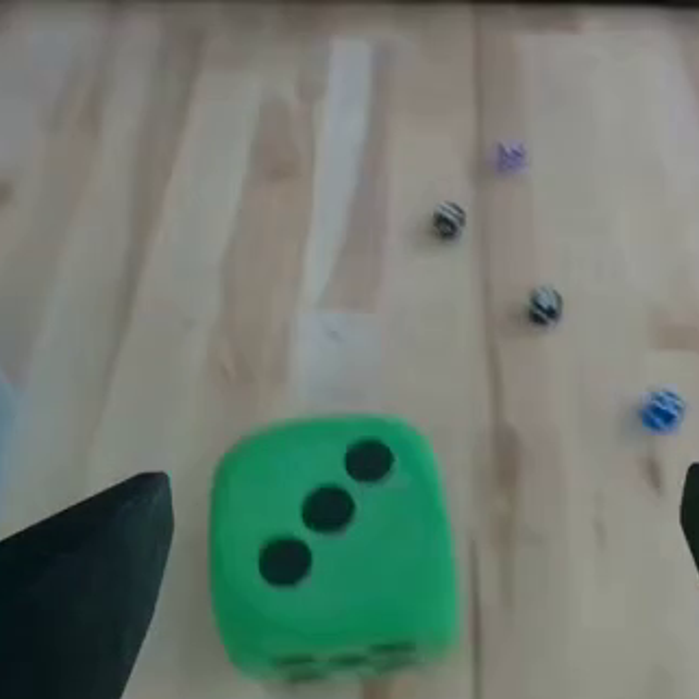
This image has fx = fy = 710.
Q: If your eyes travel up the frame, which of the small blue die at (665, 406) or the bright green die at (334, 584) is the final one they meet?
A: the small blue die
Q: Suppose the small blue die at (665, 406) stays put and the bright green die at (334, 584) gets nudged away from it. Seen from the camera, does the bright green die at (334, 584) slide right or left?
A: left
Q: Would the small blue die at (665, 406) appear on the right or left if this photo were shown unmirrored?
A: right
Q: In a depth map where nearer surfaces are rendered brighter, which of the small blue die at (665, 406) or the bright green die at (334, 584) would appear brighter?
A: the bright green die
